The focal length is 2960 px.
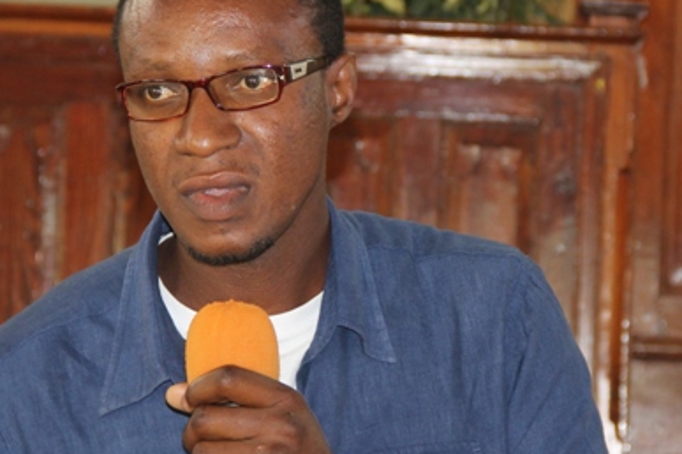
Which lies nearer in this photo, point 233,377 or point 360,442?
point 233,377

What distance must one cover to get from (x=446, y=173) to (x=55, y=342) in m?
2.38

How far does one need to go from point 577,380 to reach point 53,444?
26.1 inches

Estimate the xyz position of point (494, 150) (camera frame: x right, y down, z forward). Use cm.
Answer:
(30, -15, 588)

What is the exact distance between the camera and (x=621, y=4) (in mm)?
5832

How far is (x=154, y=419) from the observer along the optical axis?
137 inches

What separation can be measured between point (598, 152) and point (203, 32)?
251 centimetres

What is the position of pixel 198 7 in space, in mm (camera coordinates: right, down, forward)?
(-164, -251, 3392)

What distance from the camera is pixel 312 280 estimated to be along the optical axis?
3.81 metres

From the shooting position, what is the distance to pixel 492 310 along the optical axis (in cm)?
372

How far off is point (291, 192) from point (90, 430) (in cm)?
37

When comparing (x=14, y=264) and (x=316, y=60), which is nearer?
(x=316, y=60)

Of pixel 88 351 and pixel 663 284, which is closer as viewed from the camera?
pixel 88 351

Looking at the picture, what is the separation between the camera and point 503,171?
5866mm

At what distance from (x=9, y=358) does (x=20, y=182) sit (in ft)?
7.66

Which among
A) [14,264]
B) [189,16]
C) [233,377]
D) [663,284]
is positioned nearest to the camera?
[233,377]

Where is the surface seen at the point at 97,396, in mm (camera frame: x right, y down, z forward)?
(-289, 202, 3512)

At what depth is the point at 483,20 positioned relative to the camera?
6325 mm

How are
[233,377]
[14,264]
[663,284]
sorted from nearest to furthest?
[233,377] → [14,264] → [663,284]

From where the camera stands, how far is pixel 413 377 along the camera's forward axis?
12.0 feet

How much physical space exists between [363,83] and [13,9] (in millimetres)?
707

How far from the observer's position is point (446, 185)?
5.86 metres

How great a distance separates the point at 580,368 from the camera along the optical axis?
3682mm
